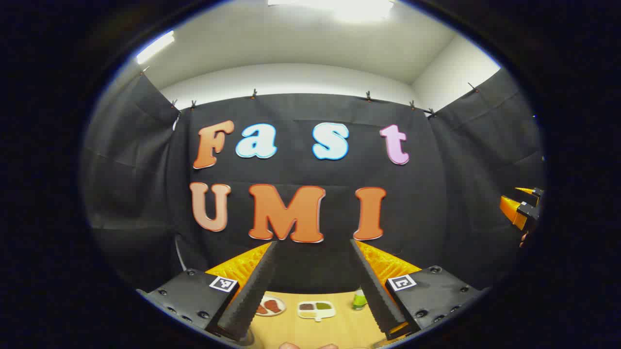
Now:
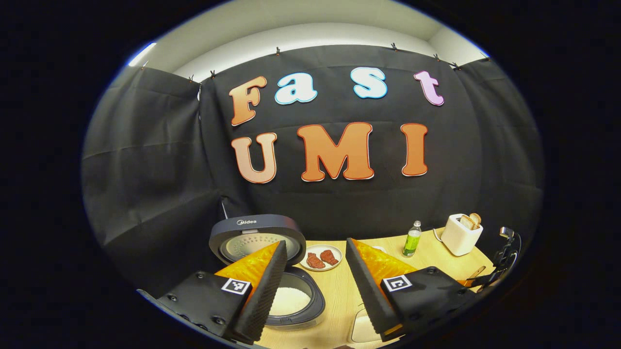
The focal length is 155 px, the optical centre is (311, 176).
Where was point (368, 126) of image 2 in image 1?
[321, 190]
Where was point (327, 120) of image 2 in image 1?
[280, 181]
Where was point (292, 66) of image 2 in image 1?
[261, 114]
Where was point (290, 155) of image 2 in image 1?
[240, 210]
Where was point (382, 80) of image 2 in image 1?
[344, 138]
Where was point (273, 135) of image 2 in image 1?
[227, 188]
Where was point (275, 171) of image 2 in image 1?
[225, 222]
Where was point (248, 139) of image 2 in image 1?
[205, 186]
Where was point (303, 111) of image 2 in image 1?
[260, 167]
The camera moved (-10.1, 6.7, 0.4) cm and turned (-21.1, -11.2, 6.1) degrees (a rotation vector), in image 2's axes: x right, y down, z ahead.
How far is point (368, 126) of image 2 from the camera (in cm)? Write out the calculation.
In image 1: (321, 190)
Lens distortion: too large to triangulate
Estimated depth: about 70.3 cm
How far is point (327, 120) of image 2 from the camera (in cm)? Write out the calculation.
In image 1: (280, 181)
Lens distortion: too large to triangulate
Estimated depth: about 75.4 cm
